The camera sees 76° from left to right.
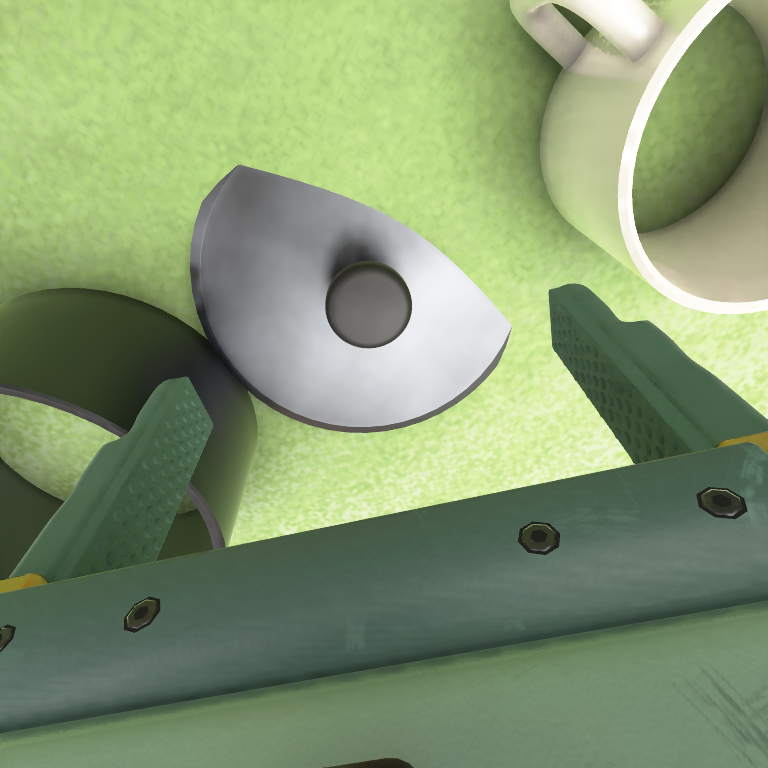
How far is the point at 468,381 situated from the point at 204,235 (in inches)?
5.83

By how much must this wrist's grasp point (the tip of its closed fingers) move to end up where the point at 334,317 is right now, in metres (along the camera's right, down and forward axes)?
(-0.017, -0.022, 0.059)

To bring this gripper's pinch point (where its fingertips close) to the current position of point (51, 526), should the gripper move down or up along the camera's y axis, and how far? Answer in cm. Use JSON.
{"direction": "down", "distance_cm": 3.7}

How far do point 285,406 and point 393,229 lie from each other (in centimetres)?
10.7

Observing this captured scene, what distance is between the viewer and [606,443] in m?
0.294

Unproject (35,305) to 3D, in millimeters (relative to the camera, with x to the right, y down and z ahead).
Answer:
(-152, -34, 214)

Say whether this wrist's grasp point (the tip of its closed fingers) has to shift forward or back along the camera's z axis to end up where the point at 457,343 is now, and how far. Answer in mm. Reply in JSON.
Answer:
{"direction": "forward", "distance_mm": 100}

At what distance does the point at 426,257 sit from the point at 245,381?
111 millimetres

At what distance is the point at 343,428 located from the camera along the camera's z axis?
272 millimetres

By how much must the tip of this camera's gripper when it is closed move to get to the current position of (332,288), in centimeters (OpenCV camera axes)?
(-1.7, -3.3, 5.4)

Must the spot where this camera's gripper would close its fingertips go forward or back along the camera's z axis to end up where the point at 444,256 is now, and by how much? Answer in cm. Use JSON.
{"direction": "forward", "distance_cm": 7.9}

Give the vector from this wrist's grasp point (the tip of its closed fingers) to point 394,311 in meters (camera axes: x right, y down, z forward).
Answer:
(0.009, -0.024, 0.060)

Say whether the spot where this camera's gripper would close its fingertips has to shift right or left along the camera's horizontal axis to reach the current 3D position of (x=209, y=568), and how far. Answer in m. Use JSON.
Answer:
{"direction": "left", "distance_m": 0.019}

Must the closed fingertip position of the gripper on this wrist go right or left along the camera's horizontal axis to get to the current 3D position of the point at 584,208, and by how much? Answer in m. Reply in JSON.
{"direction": "right", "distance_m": 0.076}

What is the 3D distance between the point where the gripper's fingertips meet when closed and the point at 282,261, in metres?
0.098

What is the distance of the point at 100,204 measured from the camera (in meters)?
0.213

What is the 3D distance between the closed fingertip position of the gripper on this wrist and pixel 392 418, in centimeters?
12.1

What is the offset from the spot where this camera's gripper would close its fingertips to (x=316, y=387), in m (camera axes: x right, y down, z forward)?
(-0.031, 0.009, 0.105)

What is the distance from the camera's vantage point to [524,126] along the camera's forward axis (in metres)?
0.204

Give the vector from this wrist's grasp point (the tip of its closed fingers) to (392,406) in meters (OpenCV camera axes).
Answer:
(0.009, 0.019, 0.114)
